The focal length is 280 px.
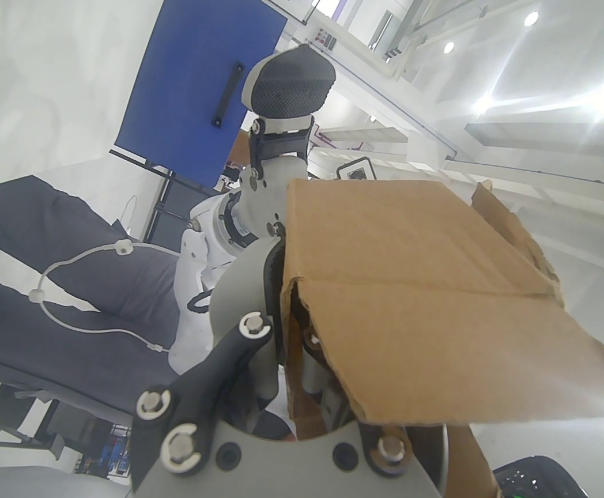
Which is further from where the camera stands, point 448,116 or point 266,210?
point 448,116

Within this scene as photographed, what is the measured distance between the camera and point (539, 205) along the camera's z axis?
6401 millimetres

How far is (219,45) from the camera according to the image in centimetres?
57.2

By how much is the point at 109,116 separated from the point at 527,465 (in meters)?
0.914

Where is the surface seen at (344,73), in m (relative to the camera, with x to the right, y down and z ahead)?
(0.986, -4.093, 6.603)

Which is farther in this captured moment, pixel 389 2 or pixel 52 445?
pixel 389 2

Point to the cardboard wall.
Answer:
(422,285)

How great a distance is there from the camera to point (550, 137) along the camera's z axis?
5.666 m

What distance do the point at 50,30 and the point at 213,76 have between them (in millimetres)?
406

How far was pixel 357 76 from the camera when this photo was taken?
6.675 meters

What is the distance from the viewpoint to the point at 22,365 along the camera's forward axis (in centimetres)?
50.2

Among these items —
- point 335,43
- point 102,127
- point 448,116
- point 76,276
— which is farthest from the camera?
point 448,116

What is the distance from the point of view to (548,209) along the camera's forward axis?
6.191m

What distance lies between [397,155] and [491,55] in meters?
3.522

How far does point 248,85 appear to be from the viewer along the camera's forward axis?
16.1 cm

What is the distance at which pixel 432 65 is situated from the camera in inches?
275.01

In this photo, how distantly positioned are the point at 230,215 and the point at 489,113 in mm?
8087

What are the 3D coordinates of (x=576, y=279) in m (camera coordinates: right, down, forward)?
(5.975, 0.644, 5.823)
